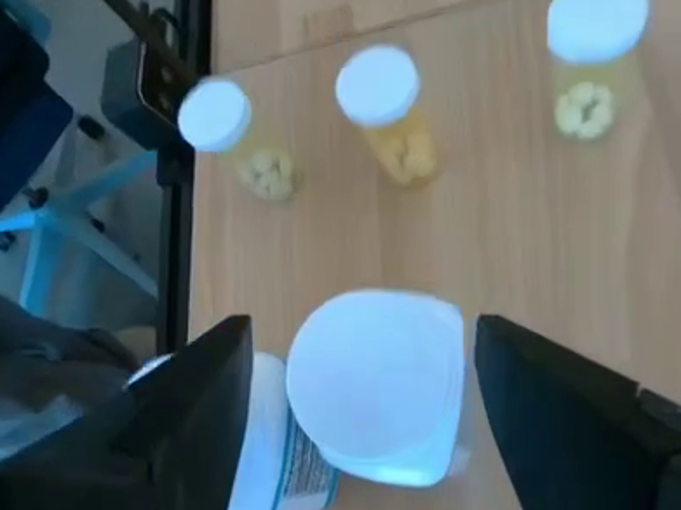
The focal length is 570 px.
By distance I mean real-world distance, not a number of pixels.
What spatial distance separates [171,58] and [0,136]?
69.7 centimetres

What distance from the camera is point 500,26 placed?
23.8 centimetres

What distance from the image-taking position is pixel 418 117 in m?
0.199

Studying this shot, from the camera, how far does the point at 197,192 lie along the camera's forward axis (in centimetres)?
26.4

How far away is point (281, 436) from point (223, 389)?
0.066m

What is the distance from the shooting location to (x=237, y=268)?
247 mm

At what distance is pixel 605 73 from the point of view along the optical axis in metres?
0.197

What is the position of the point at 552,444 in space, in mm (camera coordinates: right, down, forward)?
(31, 28, 84)

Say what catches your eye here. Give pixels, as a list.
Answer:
- chunky white bottle (373, 385)

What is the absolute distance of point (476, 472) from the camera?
0.183 m

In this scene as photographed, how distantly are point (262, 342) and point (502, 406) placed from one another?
0.483 feet

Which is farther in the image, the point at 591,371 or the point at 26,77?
the point at 26,77

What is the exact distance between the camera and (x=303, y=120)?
25.8 cm

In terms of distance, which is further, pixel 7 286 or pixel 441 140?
pixel 7 286

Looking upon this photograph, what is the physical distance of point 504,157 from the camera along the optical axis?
221mm

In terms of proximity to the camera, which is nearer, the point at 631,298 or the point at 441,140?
the point at 631,298

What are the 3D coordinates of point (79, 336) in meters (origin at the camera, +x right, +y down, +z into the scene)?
(-0.452, 0.141, 0.960)

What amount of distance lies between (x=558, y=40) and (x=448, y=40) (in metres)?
0.090
